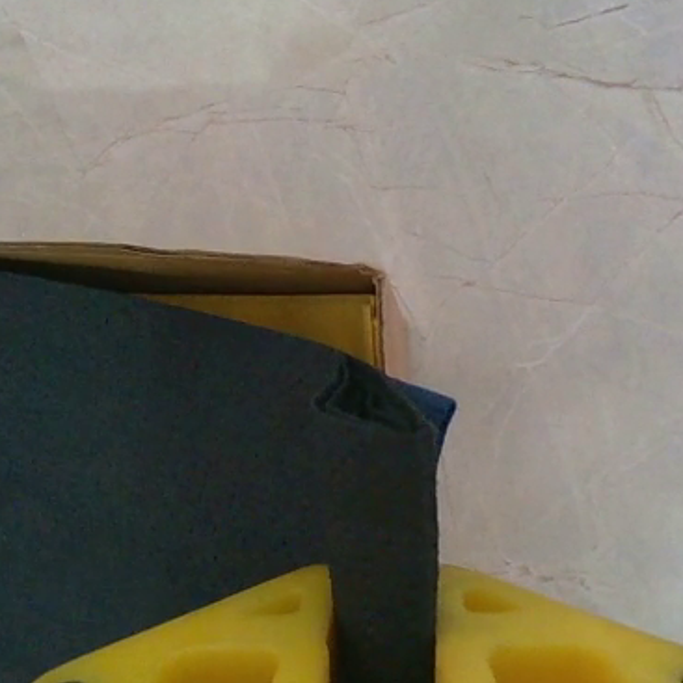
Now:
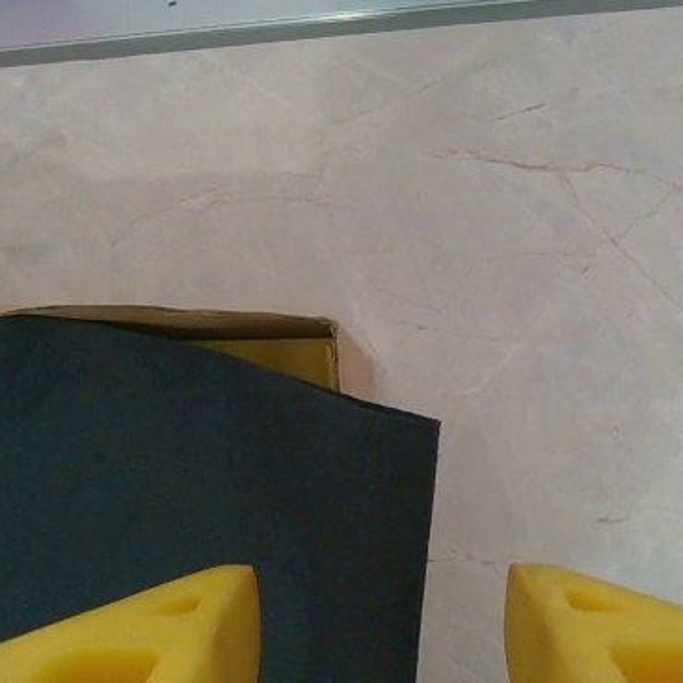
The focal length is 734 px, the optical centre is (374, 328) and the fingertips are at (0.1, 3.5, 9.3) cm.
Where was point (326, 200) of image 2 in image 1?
[351, 121]
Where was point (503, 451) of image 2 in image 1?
[570, 440]
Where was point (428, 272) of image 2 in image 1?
[479, 214]
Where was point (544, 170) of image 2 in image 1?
[627, 88]
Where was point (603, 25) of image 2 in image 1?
out of view
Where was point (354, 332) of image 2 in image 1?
[391, 287]
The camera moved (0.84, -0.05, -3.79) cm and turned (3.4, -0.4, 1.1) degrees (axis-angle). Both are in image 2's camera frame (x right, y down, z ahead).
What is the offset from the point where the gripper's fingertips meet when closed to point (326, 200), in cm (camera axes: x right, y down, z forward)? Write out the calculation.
Same point in image 1: (351, 121)
Lens distortion: small
Without the rotation = (351, 121) rotated by (-3.4, 0.4, -1.1) degrees = (353, 168)
Shift in y = 168 - 200 = -32 px
Pixels from centre = 168 - 328 = -160 px
Depth = (focal length * move down - pixels from centre * move ahead) / shift = (734 * (-0.05) - (-160) * (-3.79)) / (-32) = (-36.7 - 606.4) / (-32) = -643.1 / (-32) = 20.1 cm
Right of the camera = (x - centre x) * depth / focal length = (326 - 374) * 20.1 / 734 = -1.3 cm
Down from the camera = (y - centre y) * depth / focal length = (200 - 328) * 20.1 / 734 = -3.5 cm
Offset = (right, down, depth) - fingertips = (-1.3, -3.5, 20.1) - (0.1, 3.5, 9.3) = (-1.4, -7.0, 10.8) cm
Would the fingertips close on that exact spot? no
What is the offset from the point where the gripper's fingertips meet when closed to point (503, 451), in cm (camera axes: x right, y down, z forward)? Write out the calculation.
Same point in image 1: (570, 440)
Lens distortion: small
Without the rotation = (570, 440) rotated by (-3.4, 0.4, -1.1) degrees = (580, 481)
Shift in x = 580 - 503 = 77 px
Pixels from centre = 580 - 374 = 206 px
Depth = (focal length * move right - pixels from centre * move ahead) / shift = (734 * 0.84 - 206 * (-3.79)) / 77 = (616.56 - (-780.74)) / 77 = 1397.3 / 77 = 18.1 cm
Right of the camera = (x - centre x) * depth / focal length = (503 - 374) * 18.1 / 734 = 3.2 cm
Down from the camera = (y - centre y) * depth / focal length = (451 - 328) * 18.1 / 734 = 3.0 cm
Offset = (right, down, depth) - fingertips = (3.2, 3.0, 18.1) - (0.1, 3.5, 9.3) = (3.1, -0.5, 8.8) cm
Would the fingertips close on that exact spot? no
